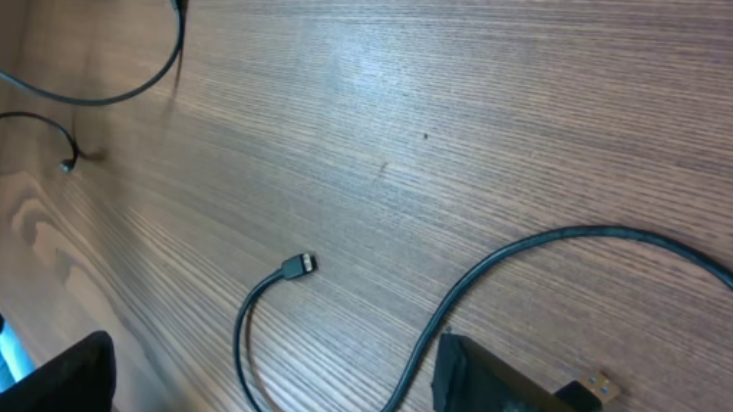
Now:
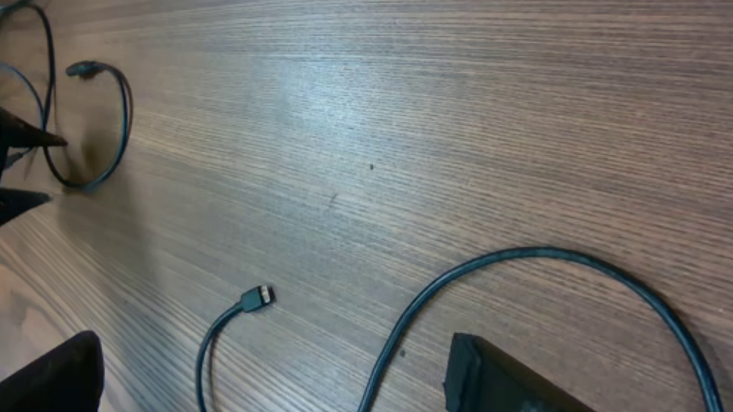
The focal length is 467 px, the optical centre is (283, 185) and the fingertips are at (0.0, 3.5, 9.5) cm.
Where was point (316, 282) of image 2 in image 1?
[360, 252]
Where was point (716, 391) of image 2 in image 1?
out of view
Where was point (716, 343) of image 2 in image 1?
out of view
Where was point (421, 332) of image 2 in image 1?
[469, 308]
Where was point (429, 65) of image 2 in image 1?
[495, 28]
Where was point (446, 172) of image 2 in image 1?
[508, 144]
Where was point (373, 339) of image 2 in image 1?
[418, 313]
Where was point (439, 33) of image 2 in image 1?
out of view
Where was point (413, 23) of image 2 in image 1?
out of view
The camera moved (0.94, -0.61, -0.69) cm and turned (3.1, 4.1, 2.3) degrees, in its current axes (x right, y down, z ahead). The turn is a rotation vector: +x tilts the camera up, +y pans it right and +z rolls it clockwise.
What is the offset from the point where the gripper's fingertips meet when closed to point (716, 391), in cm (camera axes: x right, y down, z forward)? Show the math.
Same point in image 1: out of view, so can't triangulate
Depth by eye ~ 19.3 cm
Right of the camera ~ 18.1 cm
Down from the camera ~ 8.6 cm
From the fingertips = (right, down, depth) - fingertips = (18.1, 8.6, 19.3) - (0.0, 3.5, 9.5) = (18.1, 5.1, 9.8) cm
Between the fingers? no
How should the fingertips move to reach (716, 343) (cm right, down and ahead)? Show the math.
Same point in image 1: out of view, so can't triangulate
Depth by eye ~ 19.9 cm
Right of the camera ~ 18.7 cm
Down from the camera ~ 6.8 cm
From the fingertips = (right, down, depth) - fingertips = (18.7, 6.8, 19.9) - (0.0, 3.5, 9.5) = (18.7, 3.3, 10.4) cm
Between the fingers? no
